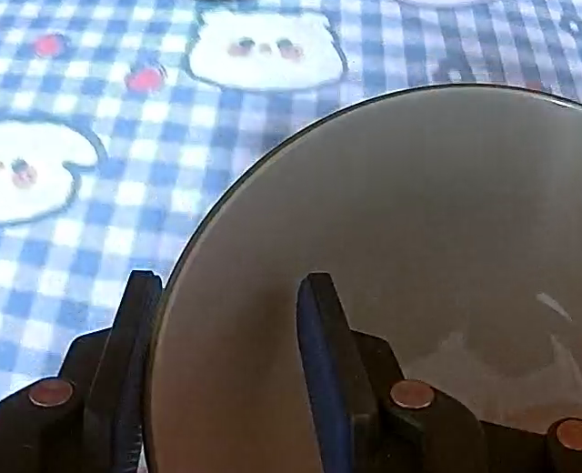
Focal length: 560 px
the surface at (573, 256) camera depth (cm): 12.7
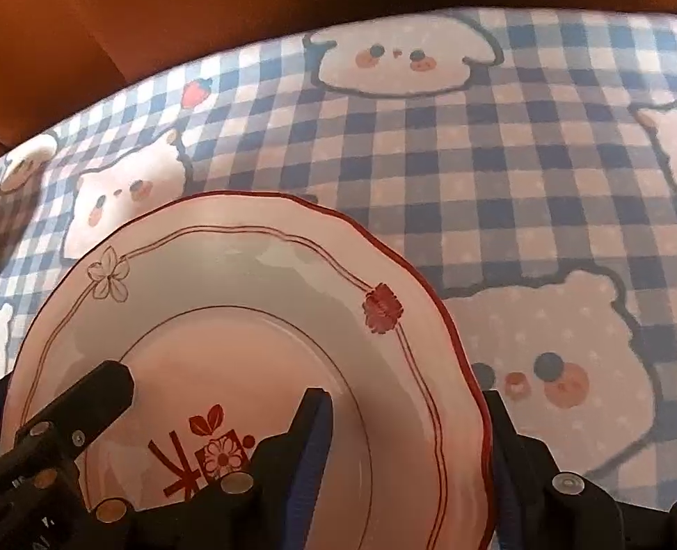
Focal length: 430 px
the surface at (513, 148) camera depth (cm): 17.1
